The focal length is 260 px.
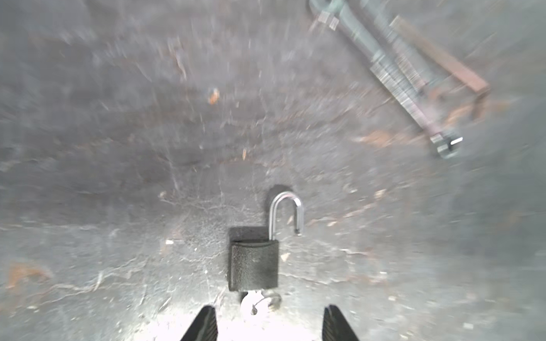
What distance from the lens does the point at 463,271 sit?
232 mm

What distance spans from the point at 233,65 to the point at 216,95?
2.3 cm

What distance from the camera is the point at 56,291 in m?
0.140

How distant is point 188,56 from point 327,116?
103 millimetres

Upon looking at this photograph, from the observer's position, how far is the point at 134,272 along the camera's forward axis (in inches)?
5.98

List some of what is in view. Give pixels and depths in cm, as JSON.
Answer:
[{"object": "key", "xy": [255, 303], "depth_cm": 17.0}, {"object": "small black padlock", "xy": [254, 265], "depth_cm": 16.3}]

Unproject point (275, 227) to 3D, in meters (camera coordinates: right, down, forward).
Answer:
(0.002, 0.037, 0.179)

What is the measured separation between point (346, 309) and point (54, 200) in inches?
7.99

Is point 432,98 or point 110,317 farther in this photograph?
point 432,98

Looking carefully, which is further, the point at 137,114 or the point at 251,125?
the point at 251,125

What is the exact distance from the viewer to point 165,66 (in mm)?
160

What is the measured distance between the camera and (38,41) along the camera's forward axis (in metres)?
0.140

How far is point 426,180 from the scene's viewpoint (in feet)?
0.726

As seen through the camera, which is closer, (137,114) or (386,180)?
(137,114)

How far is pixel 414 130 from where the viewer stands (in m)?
0.218

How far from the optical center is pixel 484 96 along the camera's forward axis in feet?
0.801

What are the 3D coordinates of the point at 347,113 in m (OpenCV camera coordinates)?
(0.057, -0.040, 0.199)

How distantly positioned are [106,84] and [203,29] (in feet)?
0.221
